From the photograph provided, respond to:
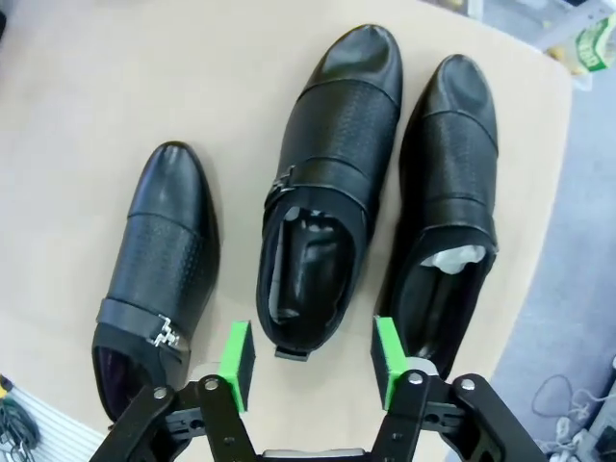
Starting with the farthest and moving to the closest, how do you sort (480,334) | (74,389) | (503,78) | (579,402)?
1. (579,402)
2. (74,389)
3. (480,334)
4. (503,78)

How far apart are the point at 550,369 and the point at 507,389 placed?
0.772 ft

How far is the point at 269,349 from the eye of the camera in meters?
0.34

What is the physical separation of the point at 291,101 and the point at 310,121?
6.0cm

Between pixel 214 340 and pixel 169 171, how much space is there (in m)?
0.17

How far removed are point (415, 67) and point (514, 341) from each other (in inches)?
53.30

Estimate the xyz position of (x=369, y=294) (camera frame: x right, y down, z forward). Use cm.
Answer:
(5.6, 5.2, 32.1)

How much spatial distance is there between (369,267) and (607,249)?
60.34 inches

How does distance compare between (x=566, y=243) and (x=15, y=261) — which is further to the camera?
(x=566, y=243)

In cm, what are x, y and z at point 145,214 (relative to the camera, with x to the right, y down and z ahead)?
(-13.6, -2.0, 27.2)

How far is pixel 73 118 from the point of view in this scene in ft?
1.00

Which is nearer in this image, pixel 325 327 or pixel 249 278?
pixel 325 327

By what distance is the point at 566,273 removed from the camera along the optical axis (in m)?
1.19

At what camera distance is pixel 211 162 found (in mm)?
307

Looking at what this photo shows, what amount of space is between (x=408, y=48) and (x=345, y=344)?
0.29 metres

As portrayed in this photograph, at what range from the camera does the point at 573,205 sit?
3.736ft

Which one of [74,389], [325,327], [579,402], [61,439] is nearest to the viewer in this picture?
[325,327]

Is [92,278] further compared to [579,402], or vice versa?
[579,402]

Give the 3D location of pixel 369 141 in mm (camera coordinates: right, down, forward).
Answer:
(43, -69, 242)

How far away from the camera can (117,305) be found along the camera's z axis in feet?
0.81

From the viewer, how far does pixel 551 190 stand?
0.962 feet

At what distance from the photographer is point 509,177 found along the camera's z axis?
0.967ft

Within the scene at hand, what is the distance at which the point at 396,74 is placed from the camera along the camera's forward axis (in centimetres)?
25.6
